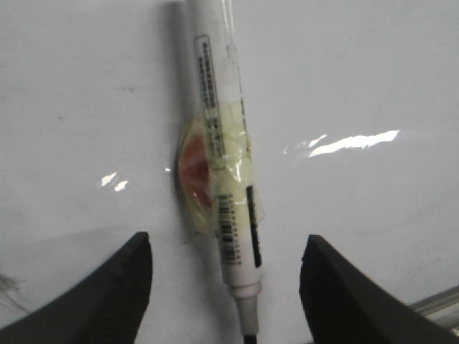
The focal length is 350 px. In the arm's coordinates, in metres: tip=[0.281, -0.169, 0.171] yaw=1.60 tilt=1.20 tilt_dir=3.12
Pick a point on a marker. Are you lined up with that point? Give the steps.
Marker: pixel (228, 158)
Going straight down, the gripper lands at: (227, 263)
Gap right in the image: about -0.004 m
Gap up in the image: about 0.024 m
Image right, in the arm's axes = (cos(yaw), sin(yaw)) = (cos(1.60), sin(1.60)) = (-0.029, 1.000)
Image up, in the arm's axes = (-sin(yaw), cos(yaw)) = (-1.000, -0.029)
Move = gap right * image right + gap up * image up = -0.004 * (-0.029, 1.000) + 0.024 * (-1.000, -0.029) = (-0.024, -0.005) m
Goal = tip + move = (0.281, -0.169) + (-0.024, -0.005) = (0.257, -0.174) m
Length of the move = sqrt((-0.024)^2 + (-0.005)^2) = 0.025 m
Lined up (within 0.02 m)? 0.025 >= 0.02, so no
